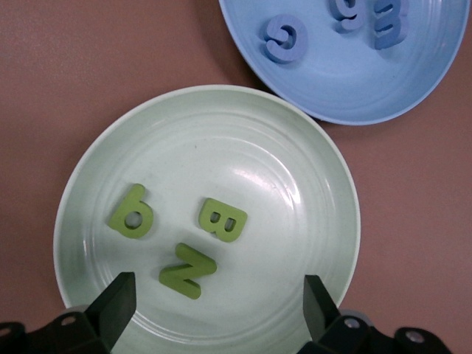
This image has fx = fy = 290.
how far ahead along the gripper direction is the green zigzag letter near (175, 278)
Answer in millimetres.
about 26mm
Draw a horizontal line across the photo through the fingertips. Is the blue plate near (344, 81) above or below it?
above
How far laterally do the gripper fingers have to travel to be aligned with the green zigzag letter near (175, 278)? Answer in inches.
1.2in to the left
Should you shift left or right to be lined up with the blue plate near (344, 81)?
right
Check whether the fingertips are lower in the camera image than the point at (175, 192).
yes
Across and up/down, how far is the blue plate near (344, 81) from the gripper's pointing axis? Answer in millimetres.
92mm to the right, 133mm up
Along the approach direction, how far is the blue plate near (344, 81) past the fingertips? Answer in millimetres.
about 67mm
